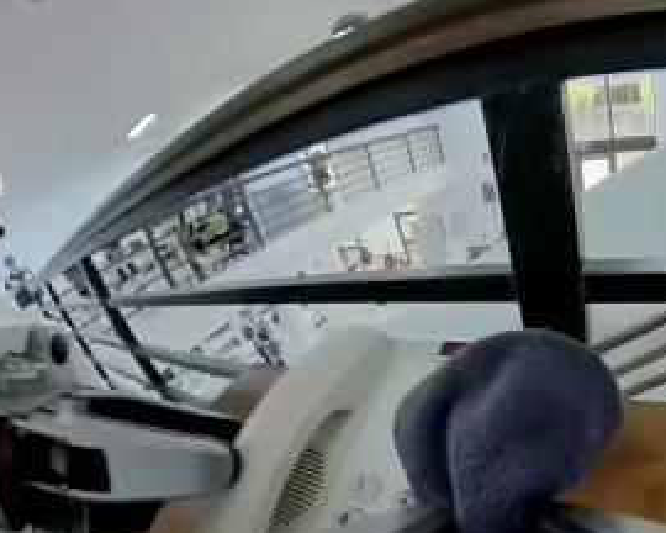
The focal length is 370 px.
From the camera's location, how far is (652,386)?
1.479 meters

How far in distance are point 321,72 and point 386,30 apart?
6.6cm

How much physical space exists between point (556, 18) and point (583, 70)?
3.6 centimetres

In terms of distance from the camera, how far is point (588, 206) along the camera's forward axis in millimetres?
1493

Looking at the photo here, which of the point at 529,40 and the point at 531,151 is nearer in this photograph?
the point at 529,40

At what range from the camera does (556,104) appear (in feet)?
0.695

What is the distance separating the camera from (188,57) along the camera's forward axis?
22.119 feet

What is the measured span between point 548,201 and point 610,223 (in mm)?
1658

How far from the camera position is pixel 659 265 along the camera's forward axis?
21.0cm

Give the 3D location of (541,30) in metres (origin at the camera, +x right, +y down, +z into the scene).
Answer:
(0.112, -0.150, 0.188)

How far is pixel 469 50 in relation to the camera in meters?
0.224

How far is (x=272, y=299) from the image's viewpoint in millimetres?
558

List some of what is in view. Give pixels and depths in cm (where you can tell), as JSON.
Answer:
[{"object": "telephone", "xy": [319, 420]}, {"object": "dark blue cloth", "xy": [499, 467]}, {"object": "dark metal railing", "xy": [563, 213], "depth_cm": 23.7}]

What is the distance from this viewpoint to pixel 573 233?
0.779 ft

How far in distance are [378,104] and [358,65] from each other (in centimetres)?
3.4

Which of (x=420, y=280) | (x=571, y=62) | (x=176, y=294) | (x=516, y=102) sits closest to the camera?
(x=571, y=62)

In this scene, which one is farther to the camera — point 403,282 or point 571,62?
point 403,282

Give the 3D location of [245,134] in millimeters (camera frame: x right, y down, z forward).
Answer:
(-91, -131, 396)
